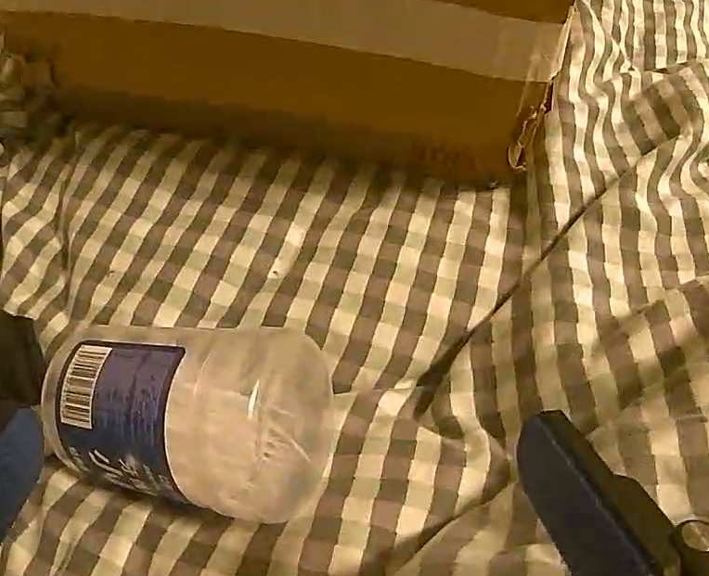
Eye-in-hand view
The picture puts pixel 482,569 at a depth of 12.7 cm.
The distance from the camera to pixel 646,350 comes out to 18.7 cm.
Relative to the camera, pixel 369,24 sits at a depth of 20.5 cm.
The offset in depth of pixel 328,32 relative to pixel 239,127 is -6.6 cm.
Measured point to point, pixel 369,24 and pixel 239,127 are 9.9 cm apart.
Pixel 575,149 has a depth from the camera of 27.6 cm.
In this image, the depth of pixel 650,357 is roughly 18.5 cm.
